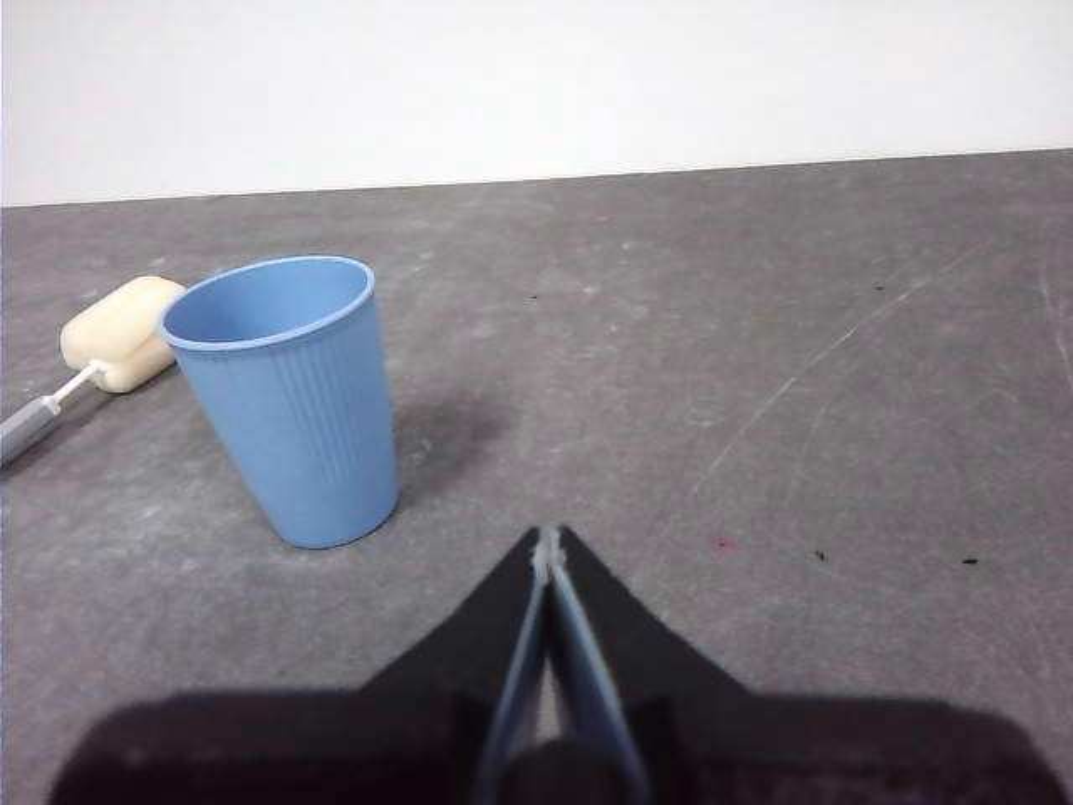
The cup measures 6.7 centimeters across.
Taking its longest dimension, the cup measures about 12.1 centimeters.
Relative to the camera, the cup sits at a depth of 26.6 centimeters.
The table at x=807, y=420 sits 36.3 centimeters from the camera.
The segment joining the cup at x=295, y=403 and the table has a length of 23.4 centimeters.
